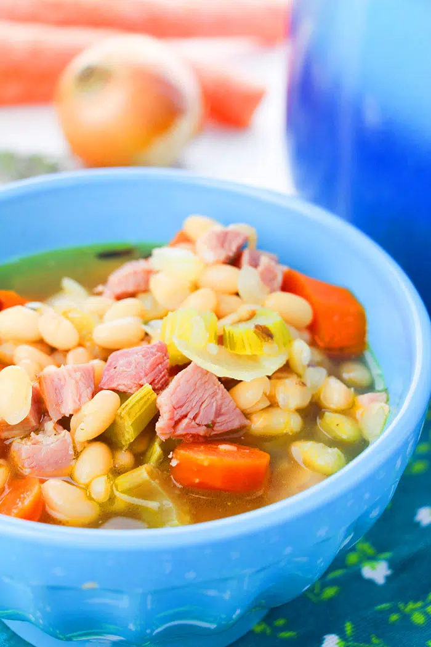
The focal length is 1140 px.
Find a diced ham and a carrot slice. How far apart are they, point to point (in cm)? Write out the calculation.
Diced ham: pixel (196, 406), depth ~ 29.3 cm
Carrot slice: pixel (220, 466), depth ~ 28.7 cm
Gap across the image ~ 1.6 cm
Depth gap = 29.3 - 28.7 = 0.6 cm
Total distance = sqrt(gap across the image**2 + depth gap**2) = sqrt(1.6**2 + 0.6**2) = 1.7 cm
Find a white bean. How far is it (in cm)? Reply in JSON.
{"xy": [69, 503], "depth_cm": 27.9}
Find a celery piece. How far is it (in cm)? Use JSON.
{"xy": [149, 496], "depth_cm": 28.6}
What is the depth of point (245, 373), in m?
0.31
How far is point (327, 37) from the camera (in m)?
0.39
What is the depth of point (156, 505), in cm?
28.4
